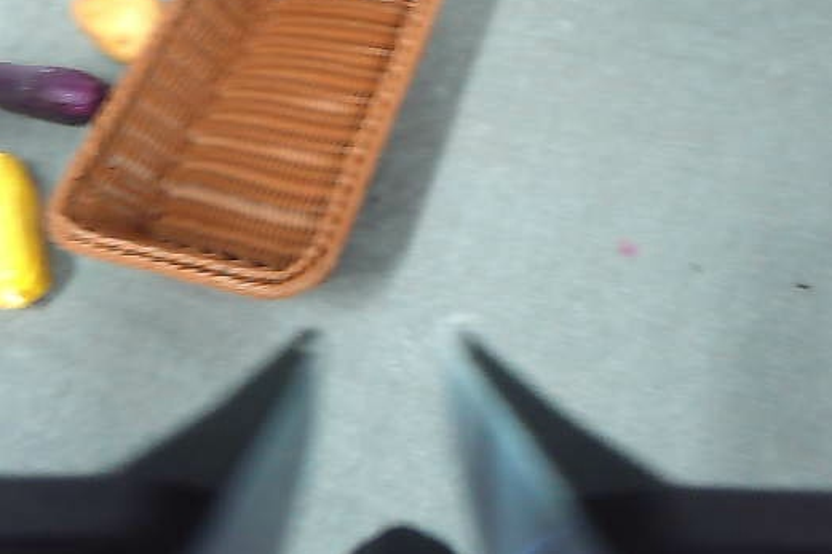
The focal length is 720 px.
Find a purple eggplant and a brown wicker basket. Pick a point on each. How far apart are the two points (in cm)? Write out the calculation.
Purple eggplant: at (64, 94), depth ≈ 52.5 cm
Brown wicker basket: at (219, 173), depth ≈ 49.6 cm
Gap in the image plane ≈ 13.2 cm
Depth gap = 52.5 - 49.6 = 2.9 cm
Distance = √(gap in the image plane² + depth gap²) = √(13.2² + 2.9²) = 13.5 cm
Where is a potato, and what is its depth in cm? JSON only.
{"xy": [117, 13], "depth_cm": 52.7}
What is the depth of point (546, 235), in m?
0.421
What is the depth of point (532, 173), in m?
0.444
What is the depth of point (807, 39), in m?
0.451
